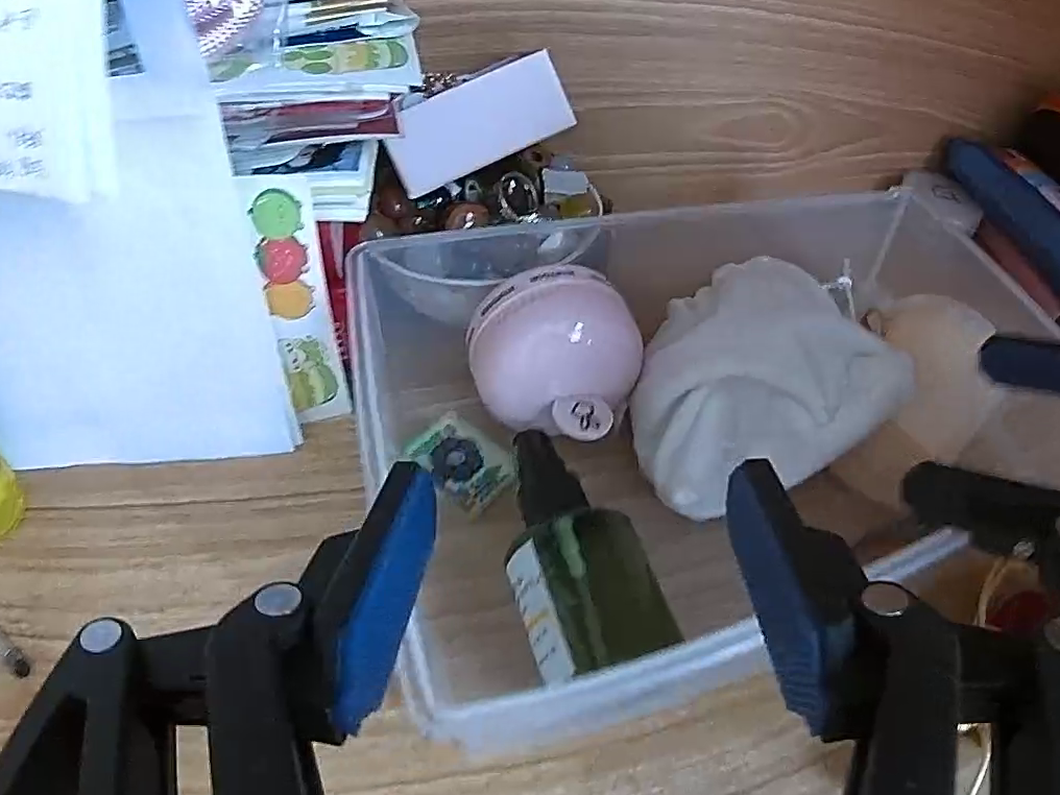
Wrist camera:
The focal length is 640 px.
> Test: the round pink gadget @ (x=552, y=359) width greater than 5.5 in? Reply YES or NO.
NO
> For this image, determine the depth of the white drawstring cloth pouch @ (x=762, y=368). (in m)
0.194
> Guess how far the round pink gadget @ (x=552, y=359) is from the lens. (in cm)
21.4
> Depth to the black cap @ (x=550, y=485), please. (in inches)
7.8
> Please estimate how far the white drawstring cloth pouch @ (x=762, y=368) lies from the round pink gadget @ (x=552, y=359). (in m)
0.069
